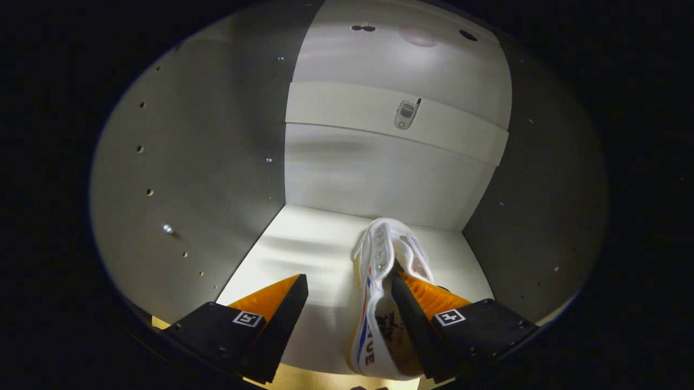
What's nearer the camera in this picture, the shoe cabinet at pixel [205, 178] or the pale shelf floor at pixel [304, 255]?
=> The closer one is the shoe cabinet.
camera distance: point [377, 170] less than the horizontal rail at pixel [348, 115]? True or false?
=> False.
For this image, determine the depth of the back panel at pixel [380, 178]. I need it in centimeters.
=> The camera is 25.8 centimeters from the back panel at pixel [380, 178].
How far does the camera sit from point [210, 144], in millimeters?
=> The depth is 100 millimeters.
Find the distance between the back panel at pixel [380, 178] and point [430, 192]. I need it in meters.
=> Best guess: 0.083 meters.
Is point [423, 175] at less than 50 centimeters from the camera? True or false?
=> True.
